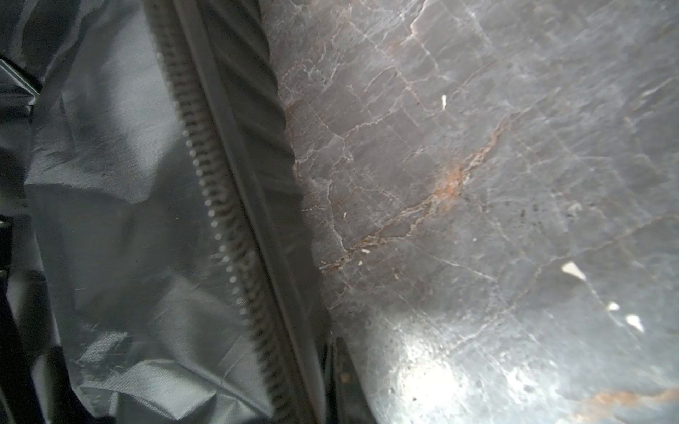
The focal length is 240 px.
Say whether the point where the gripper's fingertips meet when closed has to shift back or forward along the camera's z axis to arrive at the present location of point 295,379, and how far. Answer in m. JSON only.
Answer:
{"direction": "back", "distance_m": 0.032}

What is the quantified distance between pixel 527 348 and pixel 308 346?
100 millimetres

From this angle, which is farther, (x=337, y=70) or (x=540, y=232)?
(x=337, y=70)

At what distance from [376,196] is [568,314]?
0.092 metres

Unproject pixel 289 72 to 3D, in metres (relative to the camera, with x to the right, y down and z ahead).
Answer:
(-0.024, -0.080, 0.145)

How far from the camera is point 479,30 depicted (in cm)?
10.6

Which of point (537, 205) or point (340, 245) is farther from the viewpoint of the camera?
point (340, 245)

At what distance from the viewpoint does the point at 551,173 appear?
98 millimetres

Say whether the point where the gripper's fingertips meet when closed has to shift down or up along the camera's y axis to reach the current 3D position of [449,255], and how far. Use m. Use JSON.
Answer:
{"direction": "up", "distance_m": 0.031}

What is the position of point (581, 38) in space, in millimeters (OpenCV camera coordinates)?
(99, -63, 93)

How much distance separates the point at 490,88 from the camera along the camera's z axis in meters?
0.105

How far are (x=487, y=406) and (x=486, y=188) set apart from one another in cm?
9.3

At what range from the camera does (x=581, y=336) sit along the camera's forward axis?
9.6cm

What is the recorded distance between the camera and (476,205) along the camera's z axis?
109mm

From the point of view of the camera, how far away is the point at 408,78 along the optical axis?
11.8 cm

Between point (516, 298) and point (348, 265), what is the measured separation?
0.078m

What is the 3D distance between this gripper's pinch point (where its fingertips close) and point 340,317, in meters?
0.042

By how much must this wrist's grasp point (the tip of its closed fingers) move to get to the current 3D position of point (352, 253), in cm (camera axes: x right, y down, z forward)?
(1.3, -2.9, 3.8)

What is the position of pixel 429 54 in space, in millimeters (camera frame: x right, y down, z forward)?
(49, -71, 114)

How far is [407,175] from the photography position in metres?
0.120

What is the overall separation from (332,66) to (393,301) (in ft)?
0.410

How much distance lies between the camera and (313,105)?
0.139m

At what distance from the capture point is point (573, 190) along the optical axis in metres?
0.095

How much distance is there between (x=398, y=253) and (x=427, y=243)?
0.048ft

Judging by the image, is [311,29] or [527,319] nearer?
[527,319]
